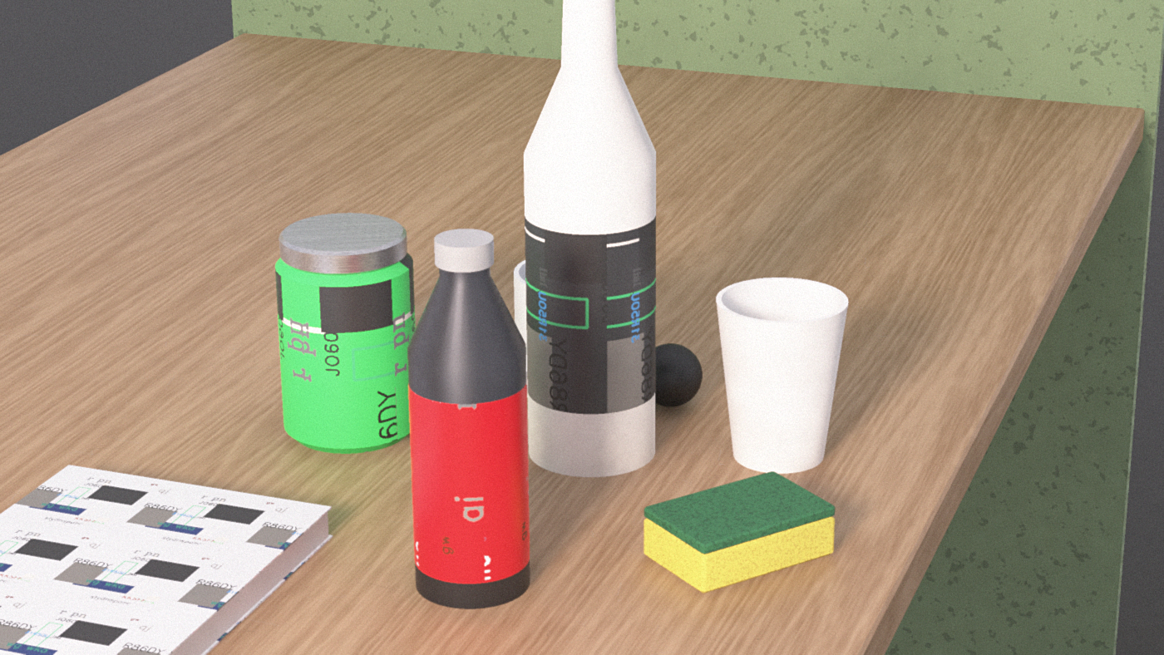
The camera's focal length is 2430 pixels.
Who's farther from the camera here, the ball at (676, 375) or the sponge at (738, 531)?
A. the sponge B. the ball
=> B
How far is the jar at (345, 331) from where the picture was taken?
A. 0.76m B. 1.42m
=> B
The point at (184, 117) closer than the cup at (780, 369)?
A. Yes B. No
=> B
